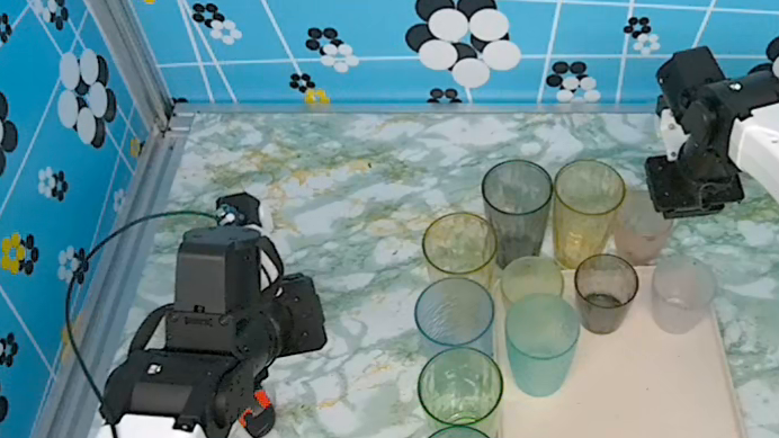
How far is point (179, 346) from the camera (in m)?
0.599
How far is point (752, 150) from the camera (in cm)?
73.4
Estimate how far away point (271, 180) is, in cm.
114.7
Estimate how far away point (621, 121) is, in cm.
122.3
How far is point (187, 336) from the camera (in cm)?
59.8
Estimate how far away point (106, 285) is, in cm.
109.5
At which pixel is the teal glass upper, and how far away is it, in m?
(545, 334), 0.939 m
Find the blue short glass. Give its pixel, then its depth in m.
(450, 311), 0.929 m
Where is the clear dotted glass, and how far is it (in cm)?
(680, 291), 100.9 cm
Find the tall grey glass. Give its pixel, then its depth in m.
(516, 212), 0.957 m
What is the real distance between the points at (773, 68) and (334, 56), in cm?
64.3
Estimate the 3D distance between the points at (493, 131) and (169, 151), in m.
0.474
